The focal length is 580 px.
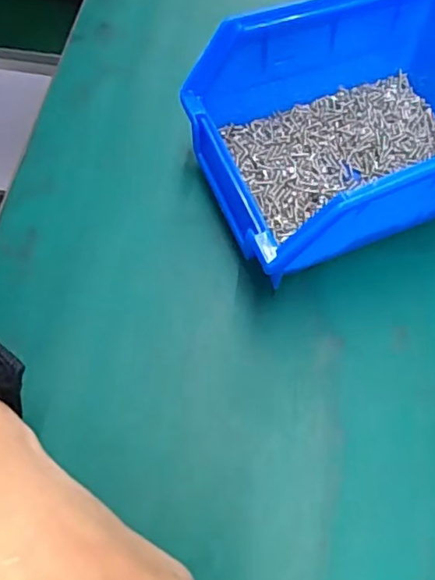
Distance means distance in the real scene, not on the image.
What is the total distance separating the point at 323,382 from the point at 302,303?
0.123 ft

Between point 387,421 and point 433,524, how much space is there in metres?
0.040

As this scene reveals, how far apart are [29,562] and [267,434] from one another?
11.6 centimetres

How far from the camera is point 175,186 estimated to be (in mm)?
300

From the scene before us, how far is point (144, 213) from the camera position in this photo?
11.56 inches

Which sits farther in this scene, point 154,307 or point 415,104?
point 415,104

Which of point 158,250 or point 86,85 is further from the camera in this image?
point 86,85

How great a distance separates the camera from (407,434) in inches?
9.57

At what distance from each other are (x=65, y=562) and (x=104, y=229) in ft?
0.545

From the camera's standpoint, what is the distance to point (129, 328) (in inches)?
10.55

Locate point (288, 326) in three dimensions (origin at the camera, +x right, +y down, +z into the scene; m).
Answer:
(0.033, 0.016, 0.266)

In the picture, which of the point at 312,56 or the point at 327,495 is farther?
the point at 312,56

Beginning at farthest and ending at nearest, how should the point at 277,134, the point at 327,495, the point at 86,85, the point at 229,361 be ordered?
1. the point at 86,85
2. the point at 277,134
3. the point at 229,361
4. the point at 327,495

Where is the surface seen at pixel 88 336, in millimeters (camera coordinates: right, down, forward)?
(-58, 20, 265)

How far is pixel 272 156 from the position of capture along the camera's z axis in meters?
0.284

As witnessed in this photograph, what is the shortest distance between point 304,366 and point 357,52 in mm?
164

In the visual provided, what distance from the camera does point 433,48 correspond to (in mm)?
293

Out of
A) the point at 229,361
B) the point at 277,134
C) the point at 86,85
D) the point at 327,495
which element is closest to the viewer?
the point at 327,495

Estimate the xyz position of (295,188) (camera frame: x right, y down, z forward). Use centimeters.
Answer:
(3.8, -5.0, 28.0)

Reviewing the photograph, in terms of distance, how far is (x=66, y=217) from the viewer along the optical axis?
28.9 cm

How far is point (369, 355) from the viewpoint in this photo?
0.850 ft

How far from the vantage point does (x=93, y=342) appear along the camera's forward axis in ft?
0.868

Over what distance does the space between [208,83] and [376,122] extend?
95 mm
